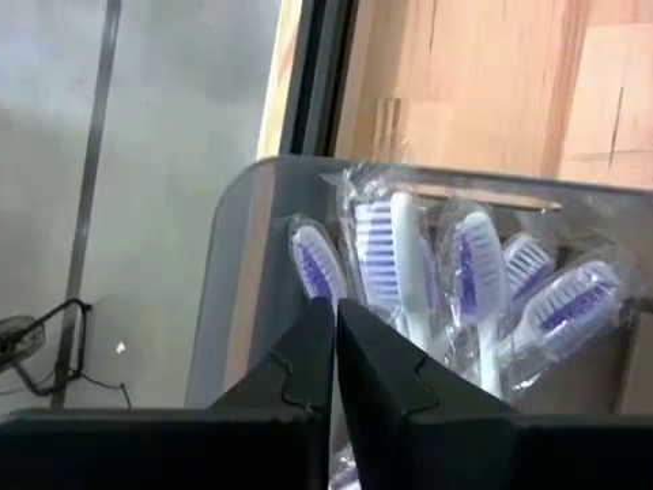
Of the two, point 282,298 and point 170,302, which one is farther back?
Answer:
Point 170,302
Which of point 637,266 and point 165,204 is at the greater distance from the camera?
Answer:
Point 165,204
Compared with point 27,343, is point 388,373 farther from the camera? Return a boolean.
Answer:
False
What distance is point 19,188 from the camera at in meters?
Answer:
Approximately 1.73 m
